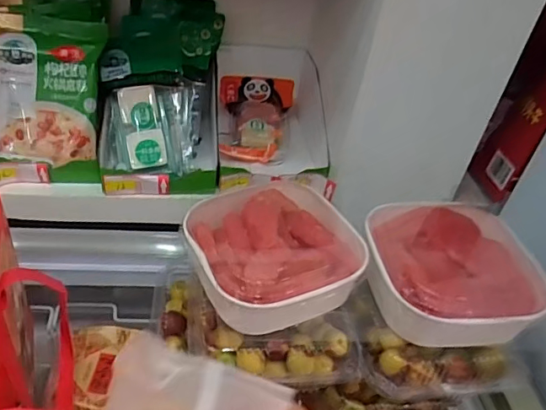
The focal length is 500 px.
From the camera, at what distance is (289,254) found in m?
0.498

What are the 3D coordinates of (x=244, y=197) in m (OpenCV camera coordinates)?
(-0.031, -0.008, 0.543)

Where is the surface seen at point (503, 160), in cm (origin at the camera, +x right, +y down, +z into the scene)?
(35.2, -6.8, 79.8)

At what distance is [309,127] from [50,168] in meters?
0.434

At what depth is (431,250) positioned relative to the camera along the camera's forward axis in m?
0.532

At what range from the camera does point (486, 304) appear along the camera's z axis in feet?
1.600

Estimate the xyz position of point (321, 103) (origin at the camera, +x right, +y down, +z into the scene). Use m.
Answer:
(0.078, -0.167, 0.829)

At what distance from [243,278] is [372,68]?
33.5 centimetres

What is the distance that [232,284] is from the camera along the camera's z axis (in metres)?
0.472

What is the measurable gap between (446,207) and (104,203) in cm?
46.5

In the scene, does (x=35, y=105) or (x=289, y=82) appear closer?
(x=35, y=105)

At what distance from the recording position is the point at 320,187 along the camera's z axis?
0.764m

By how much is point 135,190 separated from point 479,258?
0.463 metres

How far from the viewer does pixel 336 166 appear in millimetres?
755

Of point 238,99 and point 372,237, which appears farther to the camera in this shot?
point 238,99

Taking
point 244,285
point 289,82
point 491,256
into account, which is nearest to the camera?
point 244,285

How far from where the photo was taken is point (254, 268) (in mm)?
484

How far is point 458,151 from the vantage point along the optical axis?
73.1 cm

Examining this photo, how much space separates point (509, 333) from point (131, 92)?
22.67 inches

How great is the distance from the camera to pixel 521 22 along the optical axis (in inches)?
24.84

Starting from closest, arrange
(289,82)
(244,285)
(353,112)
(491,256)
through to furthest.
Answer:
1. (244,285)
2. (491,256)
3. (353,112)
4. (289,82)

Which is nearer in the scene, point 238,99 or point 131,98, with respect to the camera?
point 131,98

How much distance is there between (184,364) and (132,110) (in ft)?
1.642
